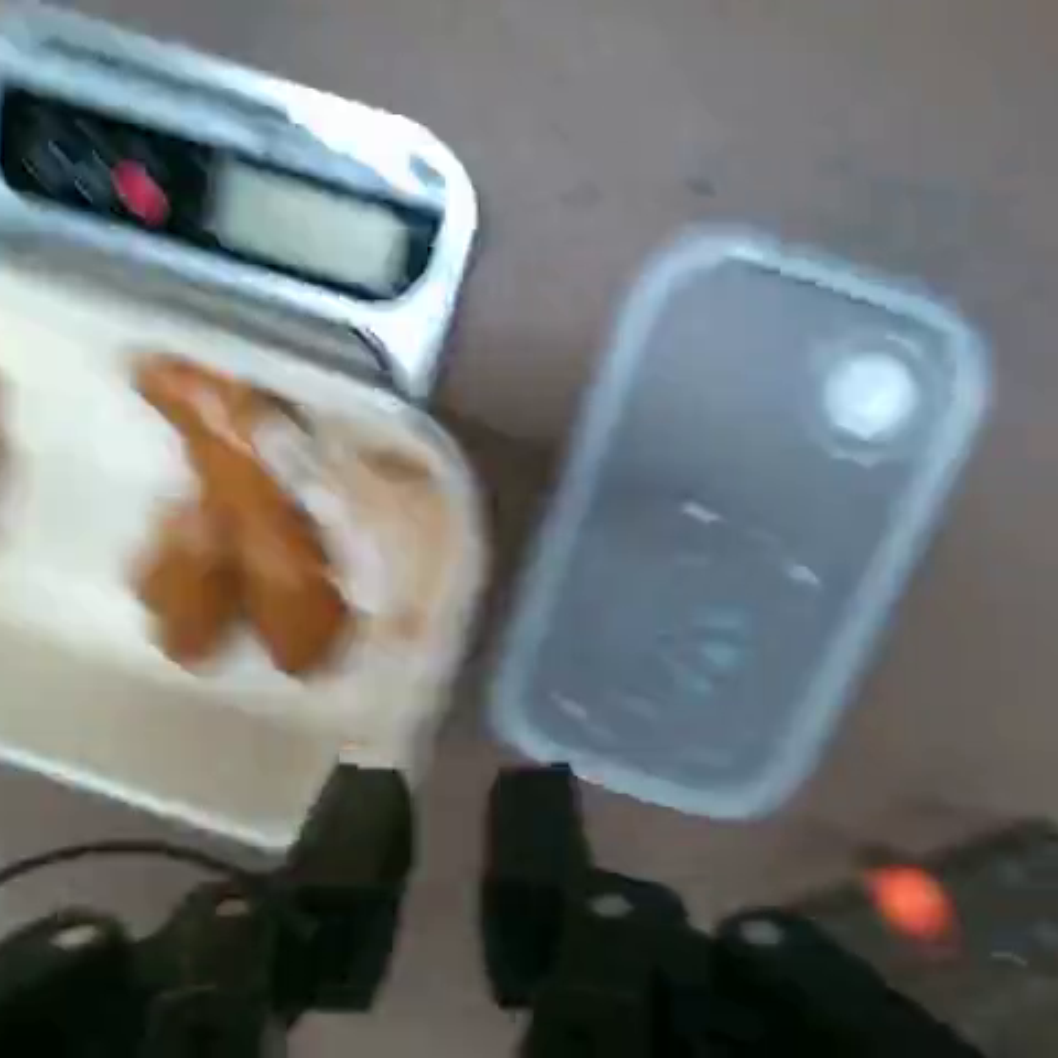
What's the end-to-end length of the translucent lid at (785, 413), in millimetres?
193 mm
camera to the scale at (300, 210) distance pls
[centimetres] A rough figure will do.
25 cm
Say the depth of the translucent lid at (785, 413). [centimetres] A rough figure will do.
27 cm
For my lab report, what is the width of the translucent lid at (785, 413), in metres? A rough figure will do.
0.12 m
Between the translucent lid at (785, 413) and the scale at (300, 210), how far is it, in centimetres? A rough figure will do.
16 cm
